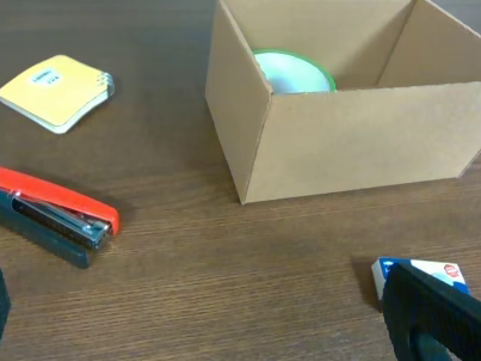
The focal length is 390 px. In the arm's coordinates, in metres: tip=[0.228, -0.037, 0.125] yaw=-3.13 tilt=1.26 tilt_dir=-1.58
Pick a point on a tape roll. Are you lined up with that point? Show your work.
Tape roll: pixel (296, 75)
Spot straight below the gripper: below the image
Error right in the image: about 0.095 m
Error up in the image: about 0.249 m
Image right, in the arm's axes = (cos(yaw), sin(yaw)) = (cos(-3.13), sin(-3.13)) = (-1.000, -0.012)
Image up, in the arm's axes = (-sin(yaw), cos(yaw)) = (0.012, -1.000)
Move = error right * image right + error up * image up = 0.095 * (-1.000, -0.012) + 0.249 * (0.012, -1.000) = (-0.092, -0.250) m
Goal = tip + move = (0.228, -0.037) + (-0.092, -0.250) = (0.136, -0.287) m
Length of the move = sqrt((-0.092)^2 + (-0.250)^2) = 0.266 m
Lined up (within 0.02 m)? 0.266 >= 0.02, so no
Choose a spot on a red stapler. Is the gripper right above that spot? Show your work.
Red stapler: pixel (60, 218)
Spot straight below the gripper: below the image
Error right in the image: about -0.080 m
Error up in the image: about 0.101 m
Image right, in the arm's axes = (cos(yaw), sin(yaw)) = (cos(-3.13), sin(-3.13)) = (-1.000, -0.012)
Image up, in the arm's axes = (-sin(yaw), cos(yaw)) = (0.012, -1.000)
Move = error right * image right + error up * image up = -0.080 * (-1.000, -0.012) + 0.101 * (0.012, -1.000) = (0.081, -0.100) m
Goal = tip + move = (0.228, -0.037) + (0.081, -0.100) = (0.309, -0.137) m
Length of the move = sqrt(0.081^2 + (-0.100)^2) = 0.129 m
Lined up (within 0.02 m)? 0.129 >= 0.02, so no
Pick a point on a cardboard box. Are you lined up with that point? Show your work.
Cardboard box: pixel (322, 0)
Spot straight below the gripper: below the image
Error right in the image: about 0.108 m
Error up in the image: about 0.279 m
Image right, in the arm's axes = (cos(yaw), sin(yaw)) = (cos(-3.13), sin(-3.13)) = (-1.000, -0.012)
Image up, in the arm's axes = (-sin(yaw), cos(yaw)) = (0.012, -1.000)
Move = error right * image right + error up * image up = 0.108 * (-1.000, -0.012) + 0.279 * (0.012, -1.000) = (-0.105, -0.280) m
Goal = tip + move = (0.228, -0.037) + (-0.105, -0.280) = (0.123, -0.317) m
Length of the move = sqrt((-0.105)^2 + (-0.280)^2) = 0.299 m
Lined up (within 0.02 m)? 0.299 >= 0.02, so no
